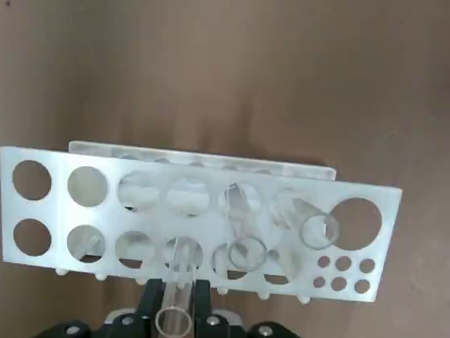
With depth held fixed, what translation aligns the gripper with the white perforated rack located at (135, 196)? [centimetres] Count right and down as positive.
Answer:
-2.7, -4.7
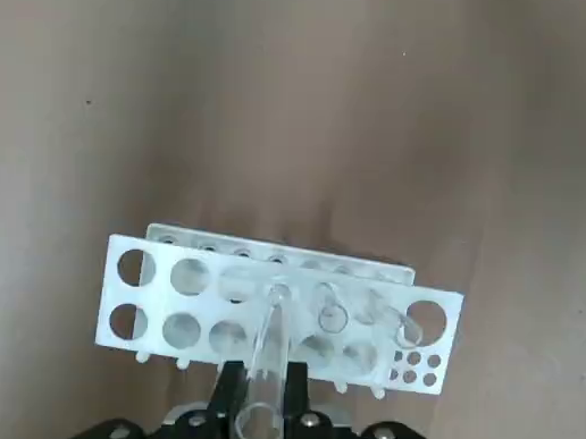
With depth held fixed, what translation aligns the gripper with the white perforated rack located at (199, 300)? [centimetres] Count right and down as positive.
Answer:
-4.8, -0.3
